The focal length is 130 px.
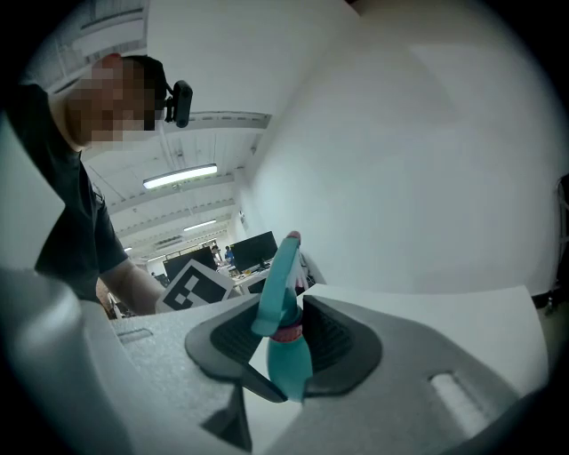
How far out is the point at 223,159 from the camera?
2.36 meters

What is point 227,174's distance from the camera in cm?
291.7

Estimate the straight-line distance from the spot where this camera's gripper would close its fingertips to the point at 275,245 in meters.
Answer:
1.77

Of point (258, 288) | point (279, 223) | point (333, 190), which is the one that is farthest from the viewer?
point (279, 223)

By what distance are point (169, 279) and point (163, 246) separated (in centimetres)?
375.4

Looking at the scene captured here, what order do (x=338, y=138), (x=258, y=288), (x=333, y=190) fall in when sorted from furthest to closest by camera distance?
(x=258, y=288)
(x=333, y=190)
(x=338, y=138)

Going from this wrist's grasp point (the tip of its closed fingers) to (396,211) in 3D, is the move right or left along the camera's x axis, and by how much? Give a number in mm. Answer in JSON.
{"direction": "right", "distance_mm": 792}

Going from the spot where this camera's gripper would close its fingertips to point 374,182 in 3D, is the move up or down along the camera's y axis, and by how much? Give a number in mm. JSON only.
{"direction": "up", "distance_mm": 393}

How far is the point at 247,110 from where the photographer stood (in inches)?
46.45

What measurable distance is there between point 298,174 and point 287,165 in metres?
0.23

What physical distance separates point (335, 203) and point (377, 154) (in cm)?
56.7

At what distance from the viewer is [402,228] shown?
0.79m

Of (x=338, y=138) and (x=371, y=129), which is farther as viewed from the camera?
(x=338, y=138)

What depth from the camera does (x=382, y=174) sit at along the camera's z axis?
0.80 meters

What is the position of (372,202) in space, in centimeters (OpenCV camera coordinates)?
(67.3, -20.3, 93.6)

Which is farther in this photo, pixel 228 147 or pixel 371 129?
pixel 228 147

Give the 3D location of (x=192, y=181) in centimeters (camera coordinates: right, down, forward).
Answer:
(-207.0, -103.5, 256.0)

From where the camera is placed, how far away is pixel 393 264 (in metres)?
0.90

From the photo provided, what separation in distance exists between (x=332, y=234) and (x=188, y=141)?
2.41m

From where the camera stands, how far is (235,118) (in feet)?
5.08

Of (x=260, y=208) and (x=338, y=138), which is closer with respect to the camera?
(x=338, y=138)

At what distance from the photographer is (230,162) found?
2.54 m

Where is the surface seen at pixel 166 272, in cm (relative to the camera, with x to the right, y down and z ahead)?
(-142.0, 52.8, 125.6)

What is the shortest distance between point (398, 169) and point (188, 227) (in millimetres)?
4899

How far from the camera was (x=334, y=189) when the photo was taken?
1.19 meters

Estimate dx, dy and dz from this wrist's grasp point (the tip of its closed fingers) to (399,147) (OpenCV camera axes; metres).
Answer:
(0.745, -0.580, 0.531)

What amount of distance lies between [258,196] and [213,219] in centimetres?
249.8
